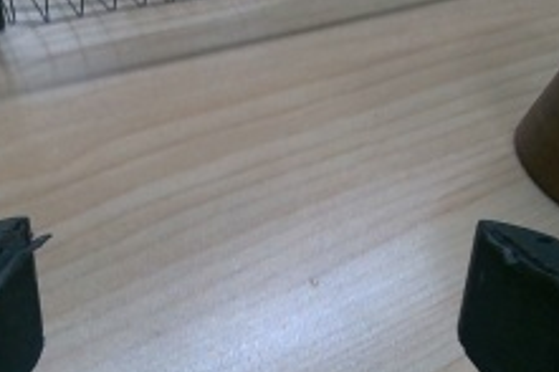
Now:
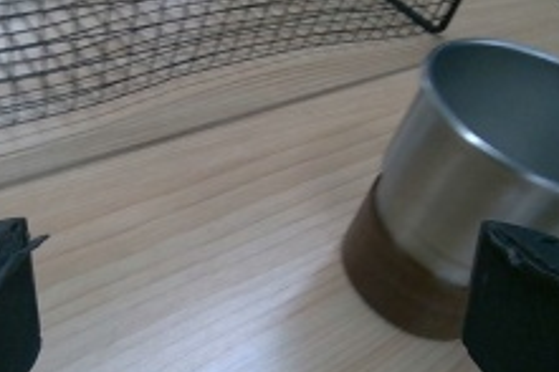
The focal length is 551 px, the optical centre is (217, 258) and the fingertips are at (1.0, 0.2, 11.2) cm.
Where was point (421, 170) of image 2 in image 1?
out of view
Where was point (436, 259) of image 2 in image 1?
out of view
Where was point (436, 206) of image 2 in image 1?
out of view
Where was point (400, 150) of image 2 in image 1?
out of view
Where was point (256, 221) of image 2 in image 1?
[422, 110]
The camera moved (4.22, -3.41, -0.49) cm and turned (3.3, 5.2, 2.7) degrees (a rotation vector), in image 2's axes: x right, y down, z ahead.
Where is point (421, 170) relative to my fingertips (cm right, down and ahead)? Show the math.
Match in image 1: out of view, so can't triangulate
Estimated depth ≈ 17.0 cm
Right of the camera = (x - centre x) * depth / focal length = (421 - 217) * 17.0 / 551 = 6.3 cm
Down from the camera = (y - centre y) * depth / focal length = (170 - 258) * 17.0 / 551 = -2.7 cm
Offset = (right, down, depth) - fingertips = (6.3, -2.7, 17.0) - (1.0, 0.2, 11.2) = (5.3, -2.9, 5.8) cm
Between the fingers? no
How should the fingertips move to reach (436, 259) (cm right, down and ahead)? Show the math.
Match in image 1: out of view, so can't triangulate
Estimated depth ≈ 18.1 cm
Right of the camera = (x - centre x) * depth / focal length = (436 - 217) * 18.1 / 551 = 7.2 cm
Down from the camera = (y - centre y) * depth / focal length = (259 - 258) * 18.1 / 551 = 0.0 cm
Offset = (right, down, depth) - fingertips = (7.2, 0.0, 18.1) - (1.0, 0.2, 11.2) = (6.2, -0.2, 6.9) cm
Between the fingers? no
